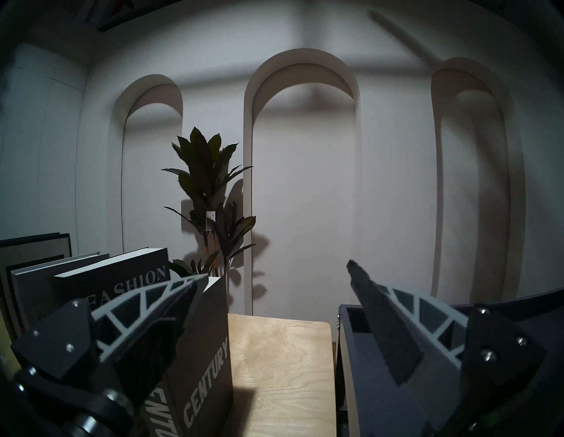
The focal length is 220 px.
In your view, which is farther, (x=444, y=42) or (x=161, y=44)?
(x=161, y=44)

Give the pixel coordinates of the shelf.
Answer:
[345, 335]

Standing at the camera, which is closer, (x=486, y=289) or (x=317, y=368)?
(x=317, y=368)

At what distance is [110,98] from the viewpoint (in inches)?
64.31

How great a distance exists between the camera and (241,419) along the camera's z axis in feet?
0.909

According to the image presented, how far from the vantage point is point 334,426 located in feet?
0.853

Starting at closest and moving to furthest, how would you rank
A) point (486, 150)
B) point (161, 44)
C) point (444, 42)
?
point (444, 42), point (486, 150), point (161, 44)

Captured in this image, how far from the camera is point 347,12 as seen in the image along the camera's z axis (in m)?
1.302

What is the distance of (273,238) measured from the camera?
1.670 meters

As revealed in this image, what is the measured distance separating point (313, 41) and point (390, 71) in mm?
577

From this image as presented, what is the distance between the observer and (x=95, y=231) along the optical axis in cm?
172.3

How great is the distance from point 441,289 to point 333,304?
2.743 ft

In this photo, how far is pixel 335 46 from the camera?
4.383 ft

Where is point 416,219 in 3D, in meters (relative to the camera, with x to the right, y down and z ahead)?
(0.884, 0.001, 1.309)

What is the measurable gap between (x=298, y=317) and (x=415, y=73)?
6.472 feet

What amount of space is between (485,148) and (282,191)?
63.85 inches

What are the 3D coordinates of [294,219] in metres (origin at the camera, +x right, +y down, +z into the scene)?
(0.116, 0.001, 1.634)

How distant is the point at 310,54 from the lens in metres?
1.428
